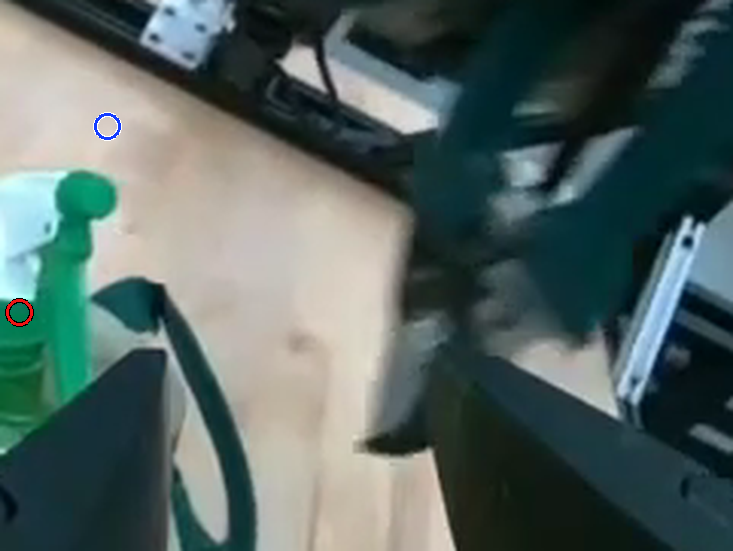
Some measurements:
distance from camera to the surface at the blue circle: 0.682 m
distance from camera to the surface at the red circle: 0.318 m
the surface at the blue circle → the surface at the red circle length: 0.389 m
